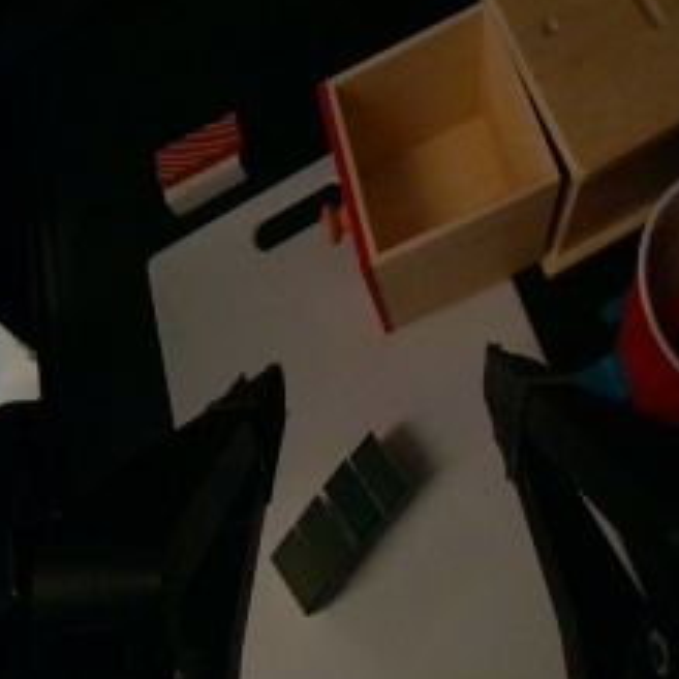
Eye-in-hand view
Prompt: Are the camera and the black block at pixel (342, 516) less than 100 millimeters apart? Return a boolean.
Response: False

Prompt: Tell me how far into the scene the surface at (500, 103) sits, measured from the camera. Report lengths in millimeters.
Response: 323 millimeters.

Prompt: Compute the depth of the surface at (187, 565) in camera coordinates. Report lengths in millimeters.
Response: 80 millimeters.

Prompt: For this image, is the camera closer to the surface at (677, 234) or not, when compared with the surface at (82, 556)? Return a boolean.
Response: False

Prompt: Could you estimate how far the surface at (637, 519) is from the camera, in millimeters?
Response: 76 millimeters.

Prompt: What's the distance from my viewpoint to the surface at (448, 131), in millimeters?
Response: 382 millimeters.

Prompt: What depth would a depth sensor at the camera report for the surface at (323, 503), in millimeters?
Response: 298 millimeters.

